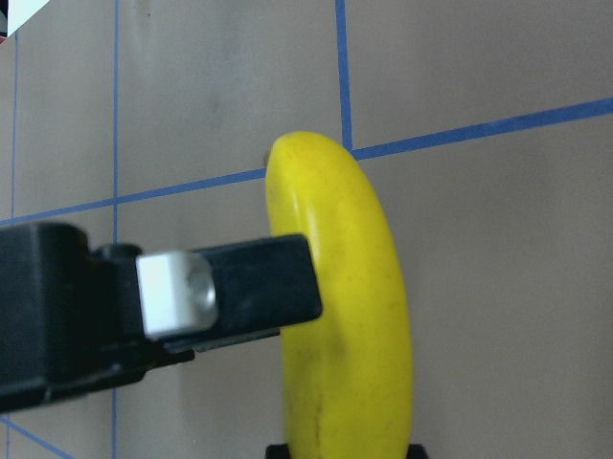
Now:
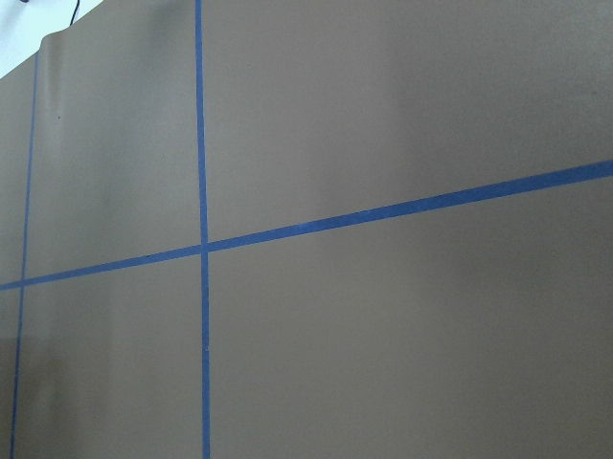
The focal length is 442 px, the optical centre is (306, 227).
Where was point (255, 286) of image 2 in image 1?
[421, 200]
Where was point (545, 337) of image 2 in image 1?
out of view
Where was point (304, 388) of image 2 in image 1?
[492, 321]
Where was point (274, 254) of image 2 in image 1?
[450, 162]
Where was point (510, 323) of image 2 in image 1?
out of view
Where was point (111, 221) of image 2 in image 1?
[221, 129]
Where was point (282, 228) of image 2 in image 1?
[463, 128]
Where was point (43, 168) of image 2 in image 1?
[132, 73]
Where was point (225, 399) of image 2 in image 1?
hidden
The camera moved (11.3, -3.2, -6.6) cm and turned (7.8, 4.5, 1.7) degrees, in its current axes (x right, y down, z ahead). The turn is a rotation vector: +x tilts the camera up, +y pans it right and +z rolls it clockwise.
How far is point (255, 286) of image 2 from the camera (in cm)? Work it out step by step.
Match in image 1: (421, 200)
Lens distortion: small
Corrected for the turn = (421, 200) rotated by (-7.8, -4.5, -1.7) degrees = (385, 257)
Parallax in x = 385 - 255 = 130 px
Pixels from centre = 385 - 306 = 79 px
Depth = (focal length * move right - pixels from centre * move ahead) / parallax = (442 * 11.3 - 79 * (-6.6)) / 130 = (4994.6 - (-521.4)) / 130 = 5516 / 130 = 42.4 cm
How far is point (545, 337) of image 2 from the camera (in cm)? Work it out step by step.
Match in image 1: out of view, so can't triangulate
Depth ≈ 28.6 cm
